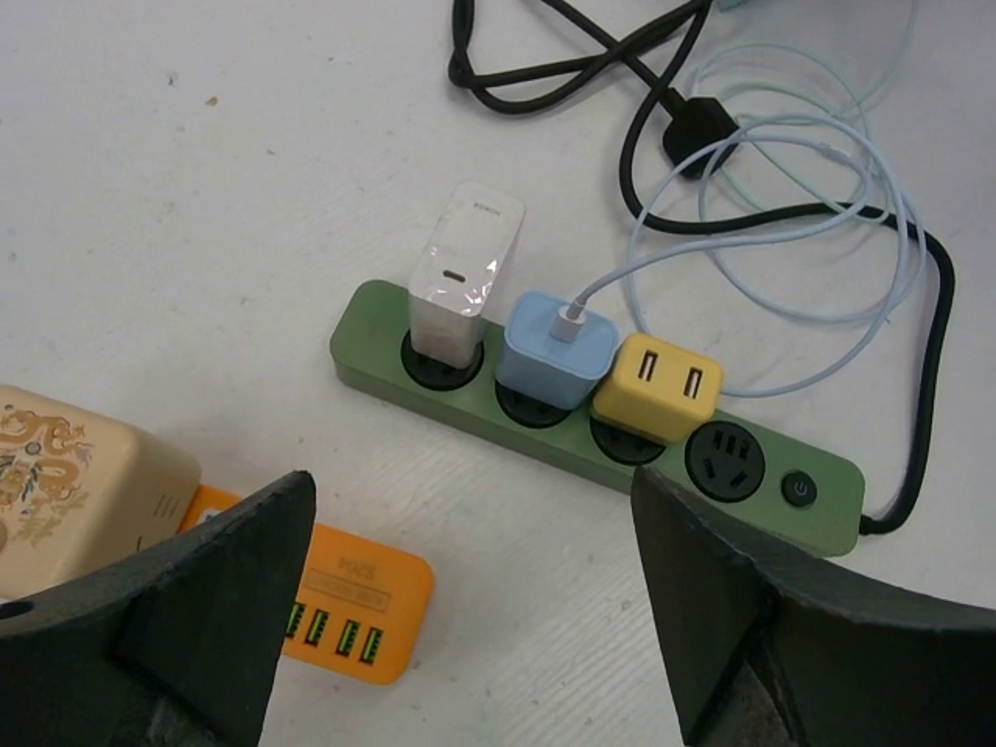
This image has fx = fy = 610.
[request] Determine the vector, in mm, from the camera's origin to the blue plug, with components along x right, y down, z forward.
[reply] [18, -9, 228]
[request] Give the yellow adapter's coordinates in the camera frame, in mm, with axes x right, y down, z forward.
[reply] [56, 4, 225]
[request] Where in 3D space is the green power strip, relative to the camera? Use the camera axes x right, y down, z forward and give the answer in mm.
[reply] [-56, -19, 271]
